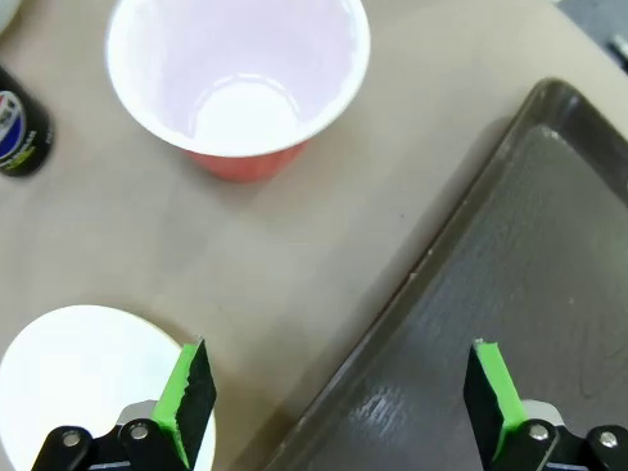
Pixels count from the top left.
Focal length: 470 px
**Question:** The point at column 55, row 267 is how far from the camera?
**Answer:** About 24.1 centimetres

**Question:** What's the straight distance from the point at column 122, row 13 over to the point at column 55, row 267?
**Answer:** About 15.2 centimetres

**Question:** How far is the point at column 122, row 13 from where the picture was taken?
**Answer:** About 16.1 centimetres

